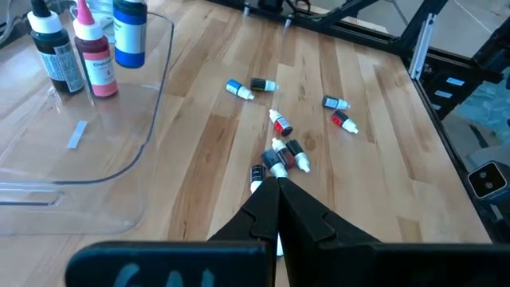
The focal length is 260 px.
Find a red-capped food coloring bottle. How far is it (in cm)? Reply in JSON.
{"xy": [91, 41], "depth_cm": 29.4}
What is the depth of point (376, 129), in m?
0.447
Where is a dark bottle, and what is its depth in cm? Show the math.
Position in the image: (50, 36)
Edges: (40, 52), (69, 39)
Span in the image = √((69 - 40)² + (52 - 39)²) = 32 px
Physical span ≈ 3.5 cm
Distance = focal length × physical span / span in the image = 260 × 3.5 / 32 = 28.4 cm
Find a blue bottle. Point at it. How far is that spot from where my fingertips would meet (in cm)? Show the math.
Where the fingertips would meet: at (280, 190), depth ≈ 11.0 cm
Blue bottle: at (126, 52), depth ≈ 30.4 cm
Forward = object depth - fingertip depth = 30.4 - 11.0 = 19.4 cm
Right of the fingertips ≈ -16.5 cm
Down from the fingertips ≈ -13.0 cm
Total distance = √(forward² + right² + down²) = √(19.4² + (-16.5)² + (-13.0)²) = 28.6 cm
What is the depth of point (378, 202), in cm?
34.2
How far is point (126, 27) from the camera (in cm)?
28.4
